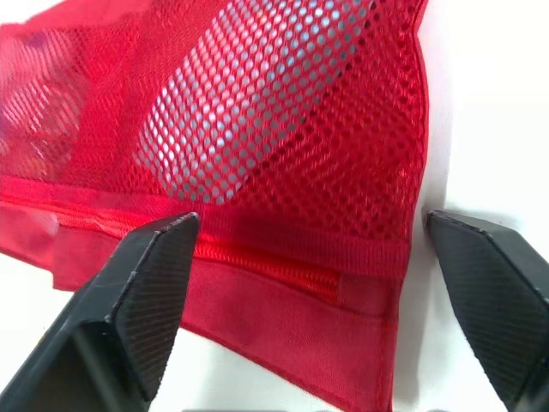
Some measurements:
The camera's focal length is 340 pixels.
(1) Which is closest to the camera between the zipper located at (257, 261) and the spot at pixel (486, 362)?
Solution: the spot at pixel (486, 362)
